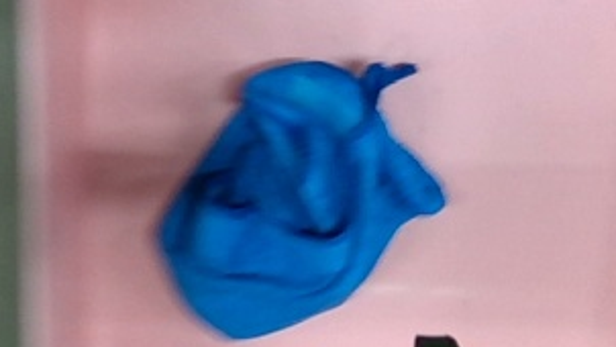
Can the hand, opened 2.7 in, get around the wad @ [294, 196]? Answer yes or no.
No

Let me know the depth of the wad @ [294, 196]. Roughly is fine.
37 cm

